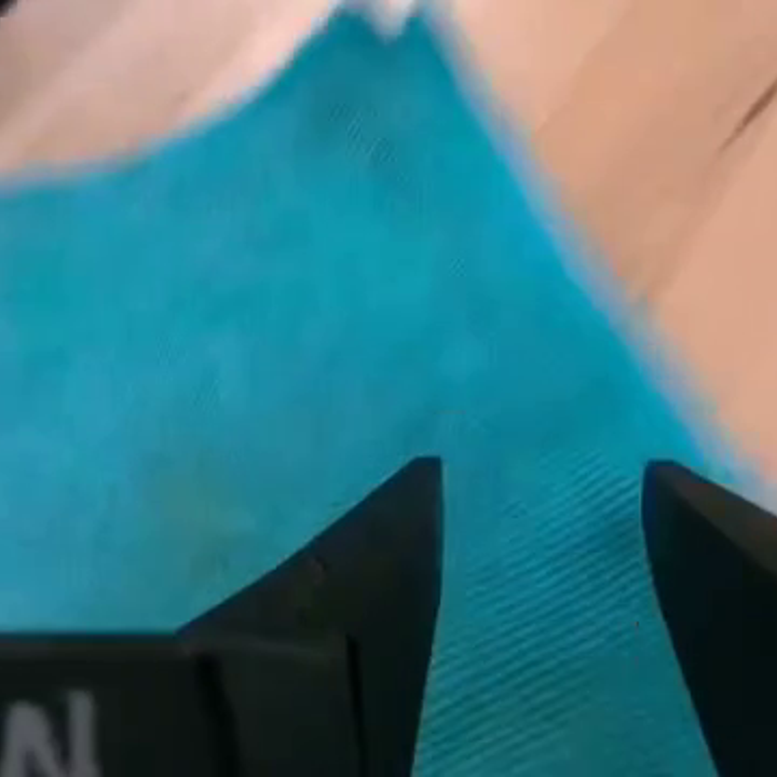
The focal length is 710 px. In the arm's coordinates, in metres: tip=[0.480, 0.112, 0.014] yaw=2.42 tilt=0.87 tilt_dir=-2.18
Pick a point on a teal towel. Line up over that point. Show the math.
Teal towel: pixel (281, 305)
Where the gripper would land: (539, 539)
Error right in the image ≈ -0.053 m
Error up in the image ≈ 0.051 m
Image right, in the arm's axes = (cos(yaw), sin(yaw)) = (cos(2.42), sin(2.42)) = (-0.751, 0.661)
Image up, in the arm's axes = (-sin(yaw), cos(yaw)) = (-0.661, -0.751)
Move = error right * image right + error up * image up = -0.053 * (-0.751, 0.661) + 0.051 * (-0.661, -0.751) = (0.006, -0.073) m
New position = tip + move = (0.480, 0.112) + (0.006, -0.073) = (0.486, 0.039) m
Distance to move = sqrt(0.006^2 + (-0.073)^2) = 0.073 m
Lined up already (within 0.02 m)? 0.073 >= 0.02, so no
